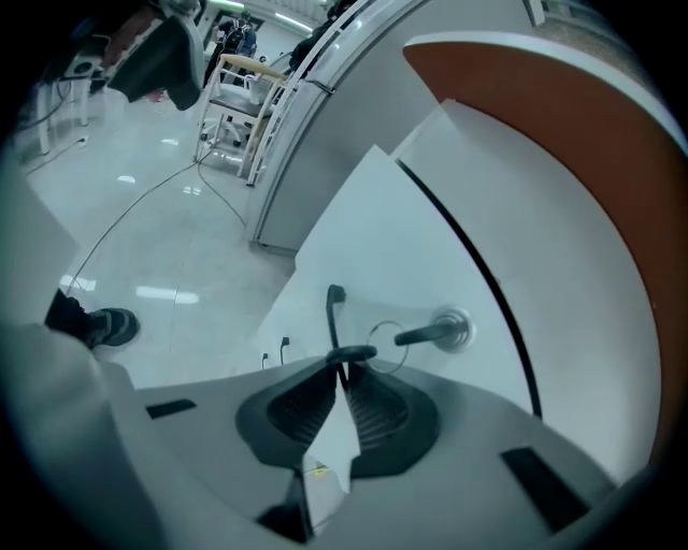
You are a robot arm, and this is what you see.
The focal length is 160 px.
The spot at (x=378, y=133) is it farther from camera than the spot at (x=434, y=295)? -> Yes.
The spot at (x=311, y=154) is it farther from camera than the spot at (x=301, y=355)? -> Yes.
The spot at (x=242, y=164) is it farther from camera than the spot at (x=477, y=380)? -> Yes.
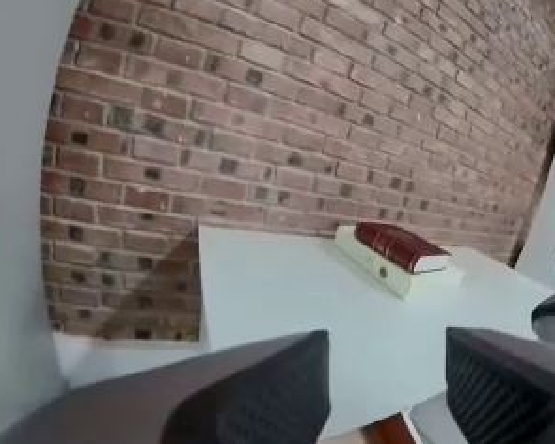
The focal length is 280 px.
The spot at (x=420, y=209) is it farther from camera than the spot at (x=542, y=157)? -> No.
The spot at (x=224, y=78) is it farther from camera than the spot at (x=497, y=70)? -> No.
